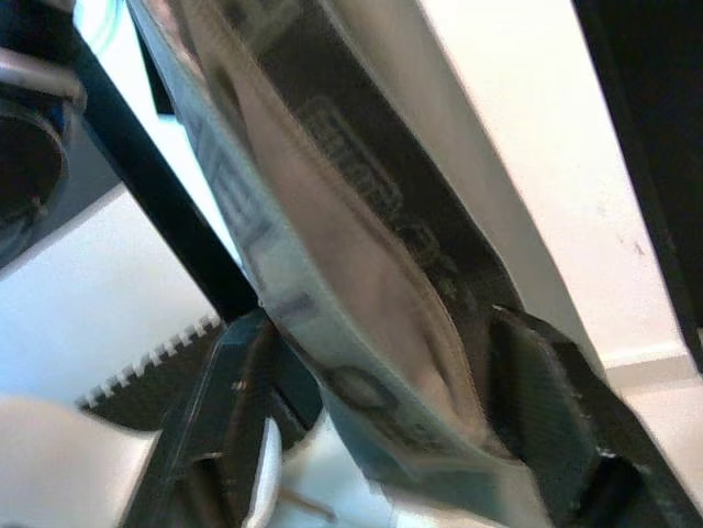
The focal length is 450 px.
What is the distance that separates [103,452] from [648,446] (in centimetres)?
101.0

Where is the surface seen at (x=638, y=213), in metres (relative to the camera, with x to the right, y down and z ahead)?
(0.528, -0.081, 0.811)

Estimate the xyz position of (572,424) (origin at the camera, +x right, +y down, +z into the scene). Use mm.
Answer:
(36, 27, 71)

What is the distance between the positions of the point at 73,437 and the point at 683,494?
3.323ft

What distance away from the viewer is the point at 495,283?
104 mm

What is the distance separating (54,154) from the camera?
260mm

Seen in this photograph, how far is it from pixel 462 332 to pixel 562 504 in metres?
0.04

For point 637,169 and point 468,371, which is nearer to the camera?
point 468,371

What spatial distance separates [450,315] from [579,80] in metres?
0.84

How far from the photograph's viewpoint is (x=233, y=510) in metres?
0.07

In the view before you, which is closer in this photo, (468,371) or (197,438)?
(197,438)

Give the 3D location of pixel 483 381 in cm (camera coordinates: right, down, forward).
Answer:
(2.9, 2.7, 9.7)

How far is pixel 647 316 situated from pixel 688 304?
0.07 m

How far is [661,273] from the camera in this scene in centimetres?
84.6

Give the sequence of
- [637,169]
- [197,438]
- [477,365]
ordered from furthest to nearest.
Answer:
[637,169] > [477,365] > [197,438]

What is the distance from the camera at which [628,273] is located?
85.9 centimetres

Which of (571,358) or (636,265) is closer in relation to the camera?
(571,358)

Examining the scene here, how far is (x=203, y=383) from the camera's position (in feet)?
0.25

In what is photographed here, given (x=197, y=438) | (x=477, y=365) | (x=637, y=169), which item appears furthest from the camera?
(x=637, y=169)

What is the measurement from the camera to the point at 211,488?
6.6 centimetres

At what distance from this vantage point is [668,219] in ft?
2.77

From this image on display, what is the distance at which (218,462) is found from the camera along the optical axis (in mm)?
66

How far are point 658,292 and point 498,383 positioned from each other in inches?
37.16
